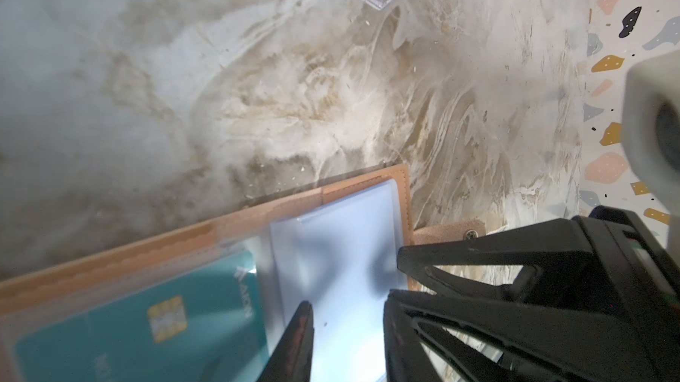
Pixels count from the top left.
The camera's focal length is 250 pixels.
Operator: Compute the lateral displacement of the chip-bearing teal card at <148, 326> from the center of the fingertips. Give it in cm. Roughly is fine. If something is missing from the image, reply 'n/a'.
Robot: 6cm left
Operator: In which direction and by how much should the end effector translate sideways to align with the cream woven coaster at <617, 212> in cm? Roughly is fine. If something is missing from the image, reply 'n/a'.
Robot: n/a
